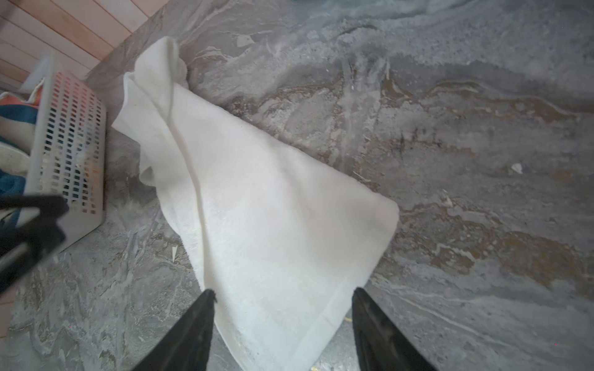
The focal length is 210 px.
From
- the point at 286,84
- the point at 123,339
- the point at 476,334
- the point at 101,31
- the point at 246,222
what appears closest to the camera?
the point at 476,334

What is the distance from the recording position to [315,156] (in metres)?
0.213

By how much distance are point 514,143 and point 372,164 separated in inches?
3.63

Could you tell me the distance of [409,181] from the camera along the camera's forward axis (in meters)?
0.170

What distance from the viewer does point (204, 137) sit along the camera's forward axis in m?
0.270

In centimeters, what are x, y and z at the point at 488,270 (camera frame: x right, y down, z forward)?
(13.8, 5.6, 13.8)

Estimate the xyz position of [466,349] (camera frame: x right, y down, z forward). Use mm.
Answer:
(120, 103, 136)

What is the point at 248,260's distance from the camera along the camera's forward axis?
216 millimetres

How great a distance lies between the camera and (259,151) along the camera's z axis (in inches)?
9.00

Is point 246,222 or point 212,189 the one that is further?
point 212,189

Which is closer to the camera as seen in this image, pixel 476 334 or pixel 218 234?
pixel 476 334

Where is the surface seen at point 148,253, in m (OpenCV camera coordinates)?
(-0.192, 0.097, 0.298)

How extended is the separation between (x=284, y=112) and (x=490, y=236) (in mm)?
206

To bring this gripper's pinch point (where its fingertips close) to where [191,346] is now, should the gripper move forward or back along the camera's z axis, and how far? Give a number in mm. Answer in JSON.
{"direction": "back", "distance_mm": 24}

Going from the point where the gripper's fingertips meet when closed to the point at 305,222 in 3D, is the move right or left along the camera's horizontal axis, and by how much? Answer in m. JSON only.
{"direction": "right", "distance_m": 0.021}

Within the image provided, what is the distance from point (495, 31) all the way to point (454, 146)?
0.093 metres

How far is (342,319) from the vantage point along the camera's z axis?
0.544 feet

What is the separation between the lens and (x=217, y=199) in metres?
0.247

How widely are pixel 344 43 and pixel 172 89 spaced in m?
0.231

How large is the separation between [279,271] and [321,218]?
6.4 centimetres

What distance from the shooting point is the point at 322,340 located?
171mm

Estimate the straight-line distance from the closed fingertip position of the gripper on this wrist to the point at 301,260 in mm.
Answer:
94

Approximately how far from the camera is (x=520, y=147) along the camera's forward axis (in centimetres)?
14.4

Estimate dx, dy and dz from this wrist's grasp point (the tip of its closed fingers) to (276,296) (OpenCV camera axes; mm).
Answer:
(-5, 51, 102)

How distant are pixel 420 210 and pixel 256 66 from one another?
0.809 feet

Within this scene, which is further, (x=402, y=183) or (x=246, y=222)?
(x=246, y=222)

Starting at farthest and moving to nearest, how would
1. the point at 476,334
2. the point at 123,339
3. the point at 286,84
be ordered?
1. the point at 123,339
2. the point at 286,84
3. the point at 476,334
